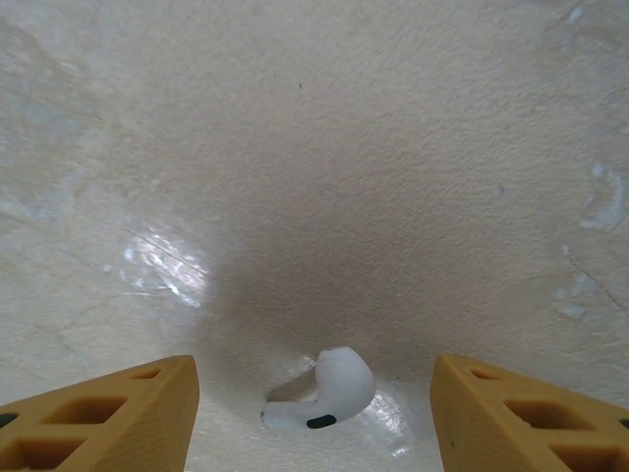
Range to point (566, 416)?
I'd say 6.8 centimeters.
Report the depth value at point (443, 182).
That's 9.1 centimeters.
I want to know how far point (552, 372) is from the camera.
9.5 centimeters or so.
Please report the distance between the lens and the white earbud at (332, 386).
Looks like 9.5 centimeters.
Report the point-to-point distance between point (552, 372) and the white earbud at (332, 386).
My estimate is 5.5 centimeters.
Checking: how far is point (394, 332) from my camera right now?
Depth: 9.9 centimeters.
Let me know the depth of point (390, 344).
Around 10.0 centimeters.
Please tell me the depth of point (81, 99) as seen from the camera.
It's about 10.0 centimeters away.
